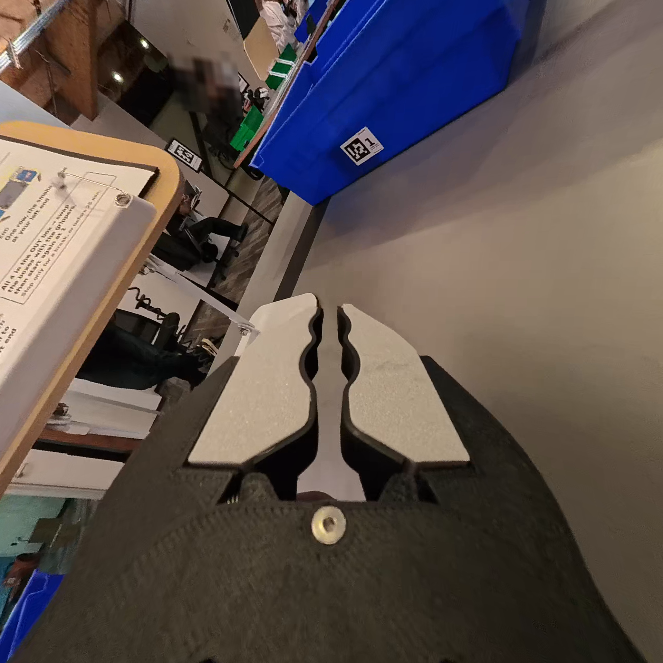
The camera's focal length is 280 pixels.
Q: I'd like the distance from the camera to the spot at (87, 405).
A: Approximately 300.4 cm
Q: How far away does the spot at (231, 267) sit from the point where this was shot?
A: Approximately 395.3 cm
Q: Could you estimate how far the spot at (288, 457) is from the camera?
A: Approximately 6.9 cm
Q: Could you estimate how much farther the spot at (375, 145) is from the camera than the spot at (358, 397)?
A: Approximately 21.7 cm
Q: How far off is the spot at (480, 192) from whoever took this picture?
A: Approximately 19.4 cm
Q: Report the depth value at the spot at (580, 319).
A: Approximately 12.1 cm
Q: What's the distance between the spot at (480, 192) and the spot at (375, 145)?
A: Approximately 15.4 cm
